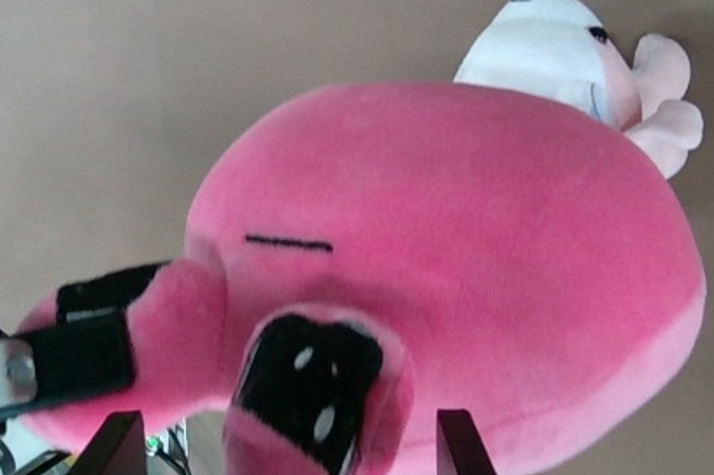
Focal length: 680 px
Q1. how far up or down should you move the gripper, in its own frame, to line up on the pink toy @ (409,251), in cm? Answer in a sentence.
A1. The up/down offset of the pink toy @ (409,251) from the tool axis, in the gripper frame, is 4.0 cm up.

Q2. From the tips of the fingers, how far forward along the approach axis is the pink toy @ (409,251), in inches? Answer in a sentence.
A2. The pink toy @ (409,251) lies ahead of the gripper tips, along the gripper axis, by 1.0 in.

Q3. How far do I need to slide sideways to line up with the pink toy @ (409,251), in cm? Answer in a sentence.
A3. The TCP must translate sideways to align with the pink toy @ (409,251), by 3.2 cm to the right.

